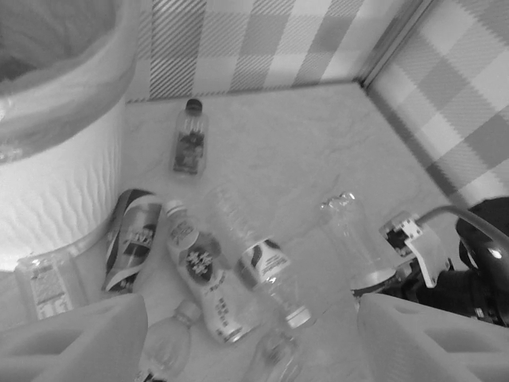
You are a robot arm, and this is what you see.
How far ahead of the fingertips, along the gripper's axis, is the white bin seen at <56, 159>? About 14.9 cm.
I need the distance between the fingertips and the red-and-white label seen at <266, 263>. About 33.7 cm.
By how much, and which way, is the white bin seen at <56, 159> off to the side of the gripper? 14.4 cm to the left.
